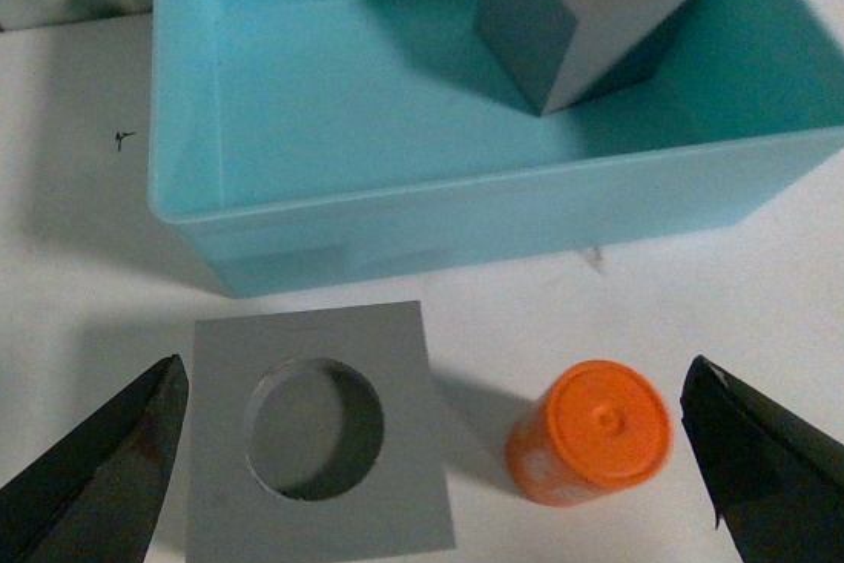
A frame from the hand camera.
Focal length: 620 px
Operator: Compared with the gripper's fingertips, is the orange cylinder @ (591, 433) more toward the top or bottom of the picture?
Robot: bottom
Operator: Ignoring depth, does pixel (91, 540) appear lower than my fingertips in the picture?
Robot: yes
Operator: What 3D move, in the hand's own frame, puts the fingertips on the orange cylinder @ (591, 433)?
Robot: right 0.072m, then down 0.102m, then forward 0.077m
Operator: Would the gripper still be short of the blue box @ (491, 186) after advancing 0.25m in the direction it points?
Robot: no
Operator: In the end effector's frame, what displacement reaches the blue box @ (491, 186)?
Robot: right 0.042m, then down 0.038m, then forward 0.147m
